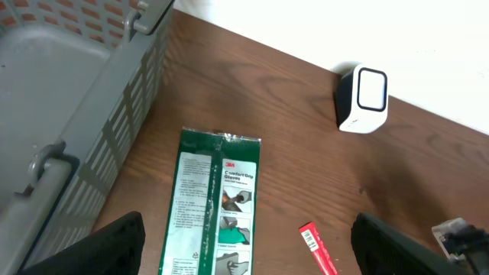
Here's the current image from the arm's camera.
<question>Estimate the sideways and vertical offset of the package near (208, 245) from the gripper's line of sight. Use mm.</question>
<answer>59 to the left and 242 down</answer>
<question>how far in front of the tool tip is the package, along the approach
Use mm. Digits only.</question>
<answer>196</answer>
